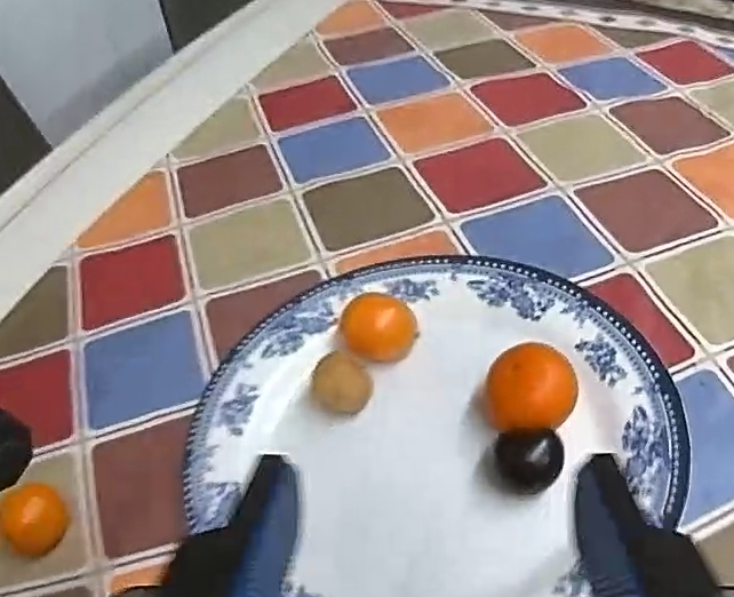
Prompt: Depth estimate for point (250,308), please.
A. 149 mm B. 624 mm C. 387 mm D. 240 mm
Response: C.

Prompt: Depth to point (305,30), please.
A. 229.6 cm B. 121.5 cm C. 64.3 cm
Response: C.

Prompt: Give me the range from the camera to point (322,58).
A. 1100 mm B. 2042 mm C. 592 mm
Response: C.

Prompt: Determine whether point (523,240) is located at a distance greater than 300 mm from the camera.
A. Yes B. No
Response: A.

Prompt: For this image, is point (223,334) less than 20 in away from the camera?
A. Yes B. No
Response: A.

